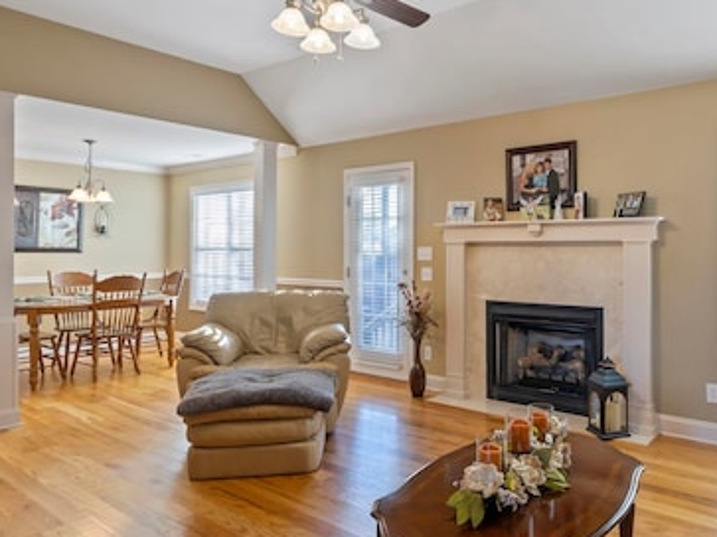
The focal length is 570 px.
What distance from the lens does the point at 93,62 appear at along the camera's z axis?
15.7ft

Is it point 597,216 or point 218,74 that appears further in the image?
point 218,74

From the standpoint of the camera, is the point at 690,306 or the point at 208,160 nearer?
the point at 690,306

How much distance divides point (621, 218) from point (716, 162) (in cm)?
71

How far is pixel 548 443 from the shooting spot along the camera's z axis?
198cm

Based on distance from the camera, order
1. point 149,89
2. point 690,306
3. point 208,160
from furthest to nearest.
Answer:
point 208,160
point 149,89
point 690,306

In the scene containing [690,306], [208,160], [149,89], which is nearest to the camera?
[690,306]

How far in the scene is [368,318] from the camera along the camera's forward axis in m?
5.90

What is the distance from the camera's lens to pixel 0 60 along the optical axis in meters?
4.38

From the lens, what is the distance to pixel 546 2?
11.0 ft

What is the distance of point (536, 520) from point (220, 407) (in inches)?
80.7

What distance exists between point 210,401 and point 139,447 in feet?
3.21

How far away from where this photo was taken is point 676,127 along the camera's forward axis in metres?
3.56

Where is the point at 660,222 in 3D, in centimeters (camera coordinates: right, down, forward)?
(208, -32, 359)

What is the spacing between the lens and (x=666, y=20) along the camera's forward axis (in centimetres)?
309

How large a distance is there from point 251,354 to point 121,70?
2548mm

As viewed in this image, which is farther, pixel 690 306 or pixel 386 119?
pixel 386 119

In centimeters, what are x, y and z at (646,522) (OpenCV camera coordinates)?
(136, 119, 252)

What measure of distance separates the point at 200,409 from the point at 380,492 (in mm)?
1079

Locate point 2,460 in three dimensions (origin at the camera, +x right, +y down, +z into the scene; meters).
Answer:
(-2.07, 1.14, 3.87)

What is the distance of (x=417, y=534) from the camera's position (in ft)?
5.56

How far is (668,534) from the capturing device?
2403mm

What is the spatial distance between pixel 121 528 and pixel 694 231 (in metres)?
3.66
